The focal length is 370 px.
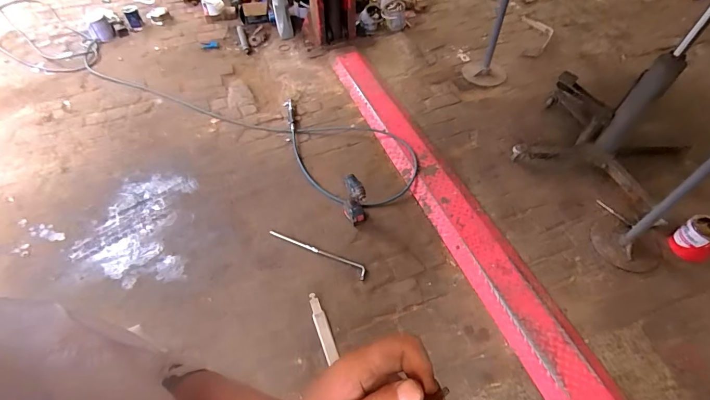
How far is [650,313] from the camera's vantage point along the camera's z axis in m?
1.508

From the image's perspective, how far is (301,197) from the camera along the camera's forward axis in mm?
1893

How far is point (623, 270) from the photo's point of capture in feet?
5.360

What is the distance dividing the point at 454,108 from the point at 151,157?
1780 millimetres

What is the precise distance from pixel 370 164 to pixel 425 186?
316 millimetres

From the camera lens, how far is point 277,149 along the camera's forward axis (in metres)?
2.123

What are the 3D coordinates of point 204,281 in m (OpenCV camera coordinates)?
(-0.662, 0.359, 1.647)

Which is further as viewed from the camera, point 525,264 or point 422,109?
point 422,109

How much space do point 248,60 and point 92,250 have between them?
164.4 cm

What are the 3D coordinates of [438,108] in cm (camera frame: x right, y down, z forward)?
(52.5, -58.1, 236.1)

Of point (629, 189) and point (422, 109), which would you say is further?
point (422, 109)

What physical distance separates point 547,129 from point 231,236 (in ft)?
5.911

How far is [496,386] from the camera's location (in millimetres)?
1364

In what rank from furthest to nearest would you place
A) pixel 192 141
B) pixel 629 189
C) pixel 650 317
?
pixel 192 141 > pixel 629 189 > pixel 650 317

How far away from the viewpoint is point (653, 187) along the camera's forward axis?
189.8 centimetres

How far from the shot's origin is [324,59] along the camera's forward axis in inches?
103.38

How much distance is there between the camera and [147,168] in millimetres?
1963

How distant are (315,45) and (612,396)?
253.0cm

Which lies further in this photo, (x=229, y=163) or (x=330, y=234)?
(x=229, y=163)

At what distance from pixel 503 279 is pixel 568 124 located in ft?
3.543

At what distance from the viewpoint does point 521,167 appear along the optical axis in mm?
1973

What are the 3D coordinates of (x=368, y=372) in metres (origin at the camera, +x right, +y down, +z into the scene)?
(0.009, 0.111, 0.241)

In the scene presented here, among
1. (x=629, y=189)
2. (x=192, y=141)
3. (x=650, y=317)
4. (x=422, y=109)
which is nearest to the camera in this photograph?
(x=650, y=317)
